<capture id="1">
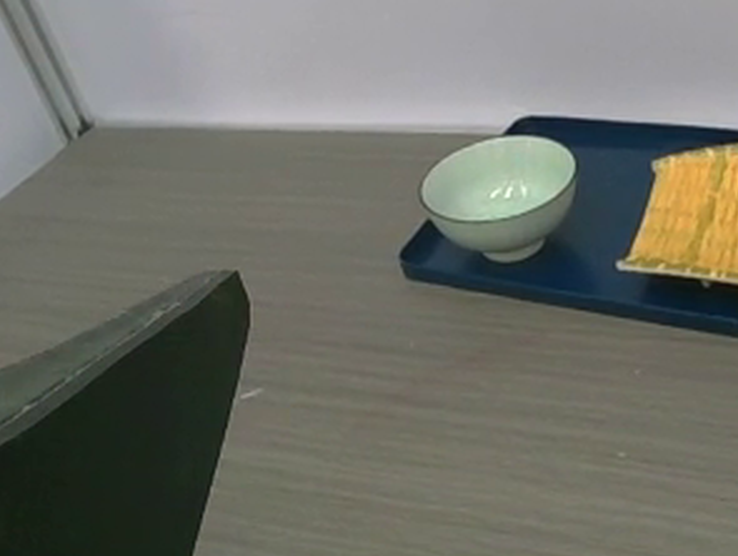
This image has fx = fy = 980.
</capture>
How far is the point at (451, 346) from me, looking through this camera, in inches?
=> 25 inches.
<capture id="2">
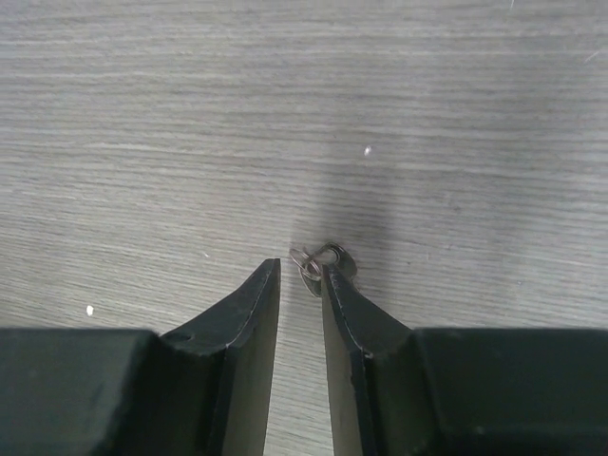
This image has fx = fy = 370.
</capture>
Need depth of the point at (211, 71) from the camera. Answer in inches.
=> 7 inches.
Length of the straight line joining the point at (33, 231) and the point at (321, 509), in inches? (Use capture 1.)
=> 19 inches.
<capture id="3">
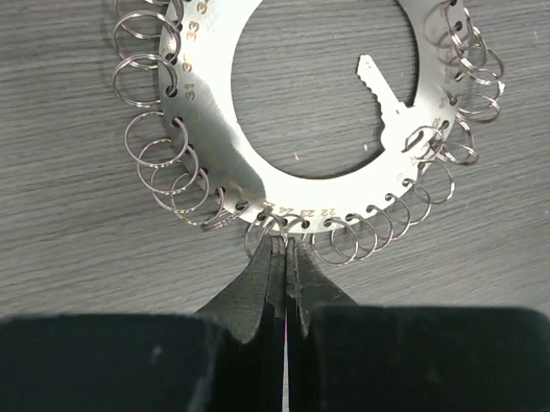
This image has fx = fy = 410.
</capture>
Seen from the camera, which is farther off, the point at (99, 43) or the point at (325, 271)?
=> The point at (325, 271).
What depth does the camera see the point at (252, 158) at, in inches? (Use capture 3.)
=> 7 inches.
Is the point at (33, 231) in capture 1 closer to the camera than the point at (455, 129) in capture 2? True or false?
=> False.
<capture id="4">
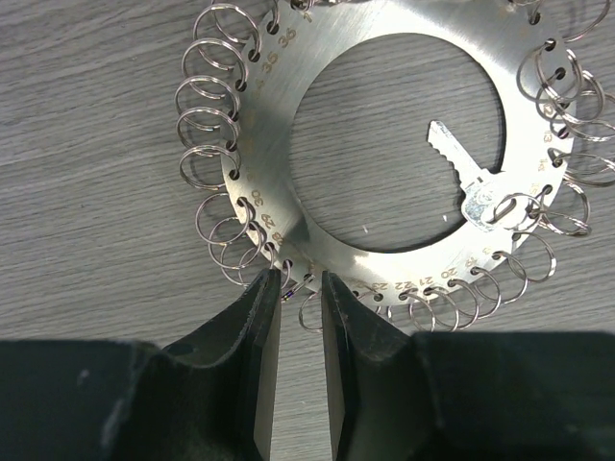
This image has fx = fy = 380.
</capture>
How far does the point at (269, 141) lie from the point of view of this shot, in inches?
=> 6 inches.
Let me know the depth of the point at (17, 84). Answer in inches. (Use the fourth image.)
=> 5 inches.
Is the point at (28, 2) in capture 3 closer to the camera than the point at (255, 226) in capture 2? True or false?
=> True.
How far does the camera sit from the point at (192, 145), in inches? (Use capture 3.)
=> 6 inches.
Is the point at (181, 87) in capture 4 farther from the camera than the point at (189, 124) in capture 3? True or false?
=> False.
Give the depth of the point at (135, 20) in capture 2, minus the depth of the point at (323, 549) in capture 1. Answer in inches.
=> -14 inches.
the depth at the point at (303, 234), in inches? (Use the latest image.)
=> 6 inches.
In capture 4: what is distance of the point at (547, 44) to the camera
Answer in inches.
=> 5 inches.
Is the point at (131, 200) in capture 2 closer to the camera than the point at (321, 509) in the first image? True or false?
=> True.
